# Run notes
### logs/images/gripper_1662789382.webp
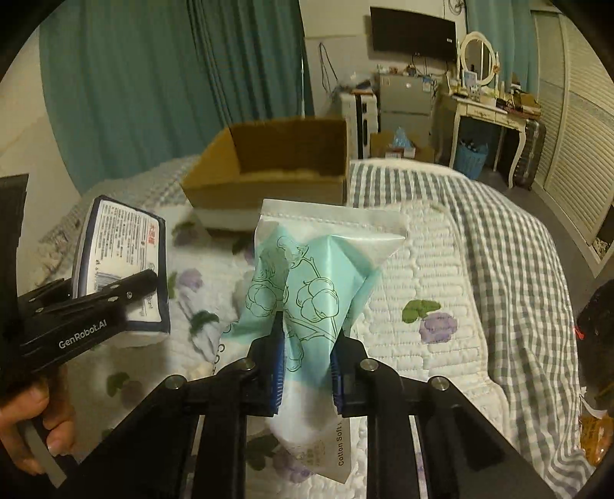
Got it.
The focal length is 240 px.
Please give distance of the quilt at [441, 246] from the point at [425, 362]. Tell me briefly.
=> The distance is about 161 mm.
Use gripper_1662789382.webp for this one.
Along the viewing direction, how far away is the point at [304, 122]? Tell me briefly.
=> About 360 mm from the camera.
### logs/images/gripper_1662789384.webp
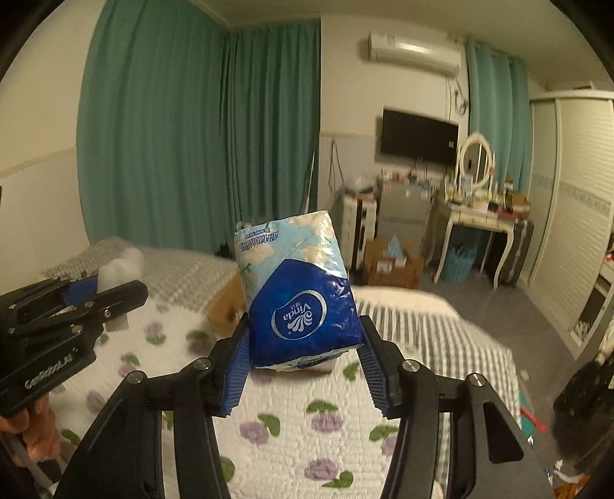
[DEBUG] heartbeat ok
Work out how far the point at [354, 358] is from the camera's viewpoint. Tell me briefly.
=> 414 mm or so.
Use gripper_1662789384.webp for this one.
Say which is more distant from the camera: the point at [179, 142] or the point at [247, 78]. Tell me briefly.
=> I'd go with the point at [247, 78].
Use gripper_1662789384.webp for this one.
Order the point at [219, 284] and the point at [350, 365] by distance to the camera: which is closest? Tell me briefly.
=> The point at [350, 365] is nearer the lens.
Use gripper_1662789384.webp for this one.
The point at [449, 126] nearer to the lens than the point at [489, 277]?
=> Yes.
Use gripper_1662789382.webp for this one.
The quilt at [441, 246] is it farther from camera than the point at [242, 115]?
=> No.
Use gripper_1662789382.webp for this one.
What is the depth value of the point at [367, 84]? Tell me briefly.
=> Estimated at 1308 mm.
